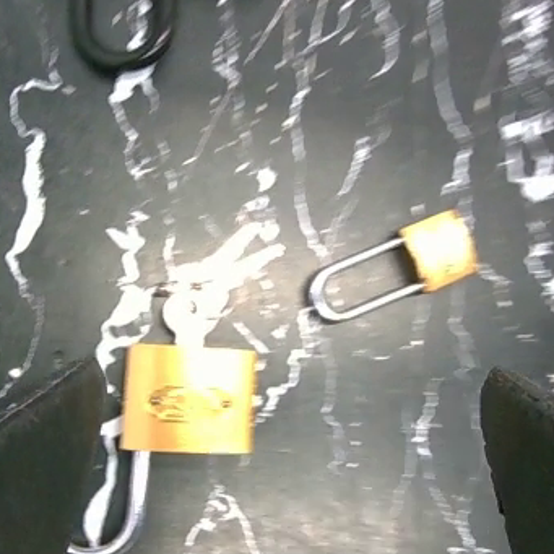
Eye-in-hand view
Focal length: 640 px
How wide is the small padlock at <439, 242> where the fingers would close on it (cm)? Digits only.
2.4
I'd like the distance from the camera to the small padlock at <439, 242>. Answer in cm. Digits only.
27.1
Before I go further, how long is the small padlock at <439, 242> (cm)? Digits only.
7.5
